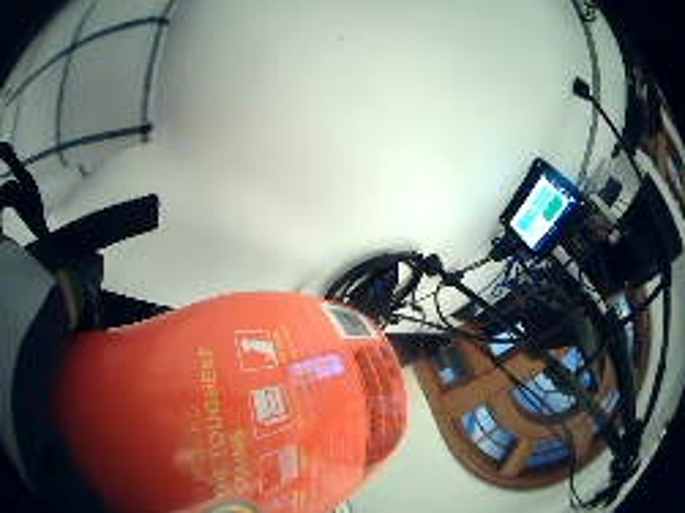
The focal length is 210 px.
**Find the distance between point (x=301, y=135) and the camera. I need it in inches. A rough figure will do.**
4

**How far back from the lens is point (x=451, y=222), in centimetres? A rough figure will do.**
26

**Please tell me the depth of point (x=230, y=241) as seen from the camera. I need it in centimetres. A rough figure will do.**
15

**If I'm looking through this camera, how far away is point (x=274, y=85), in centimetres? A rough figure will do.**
9

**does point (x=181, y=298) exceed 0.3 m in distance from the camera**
no

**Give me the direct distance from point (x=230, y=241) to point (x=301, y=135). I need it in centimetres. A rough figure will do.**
10

